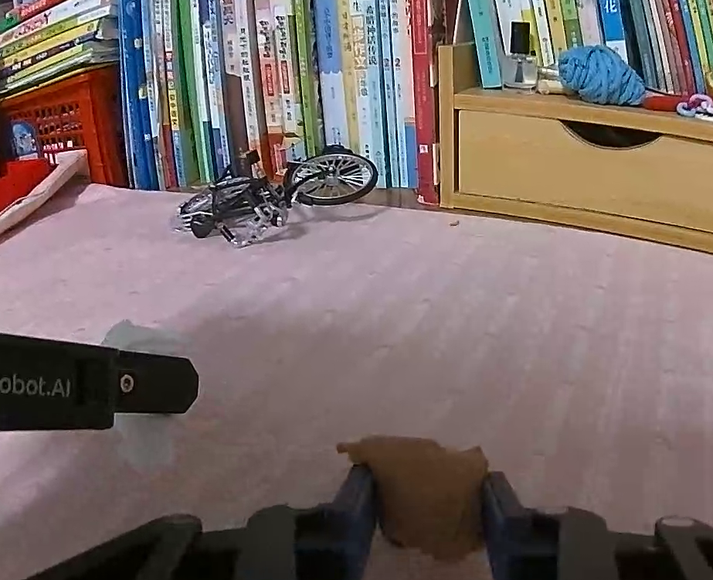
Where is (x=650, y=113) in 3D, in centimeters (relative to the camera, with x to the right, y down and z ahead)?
(20.6, -13.3, 36.3)

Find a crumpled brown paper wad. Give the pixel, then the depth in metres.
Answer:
(430, 496), 0.121 metres

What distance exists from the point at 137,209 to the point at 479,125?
1.050ft

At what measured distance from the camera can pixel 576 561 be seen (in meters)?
0.07

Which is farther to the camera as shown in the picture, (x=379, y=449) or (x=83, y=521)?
(x=83, y=521)

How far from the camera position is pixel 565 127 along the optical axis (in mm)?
395

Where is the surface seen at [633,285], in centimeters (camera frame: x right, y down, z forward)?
(16.3, -0.5, 31.4)

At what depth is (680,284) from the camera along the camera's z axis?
31.0cm

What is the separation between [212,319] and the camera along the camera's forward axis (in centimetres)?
31.6

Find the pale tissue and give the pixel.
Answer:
[140,345]

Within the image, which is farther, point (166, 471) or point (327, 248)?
point (327, 248)

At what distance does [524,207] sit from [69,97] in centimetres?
50.5

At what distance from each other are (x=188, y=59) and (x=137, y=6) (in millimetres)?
83

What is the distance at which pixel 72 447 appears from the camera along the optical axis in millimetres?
226

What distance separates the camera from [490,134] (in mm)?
423

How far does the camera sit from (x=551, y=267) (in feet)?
1.12

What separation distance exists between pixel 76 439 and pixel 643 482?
0.771ft

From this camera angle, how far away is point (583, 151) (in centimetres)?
39.3
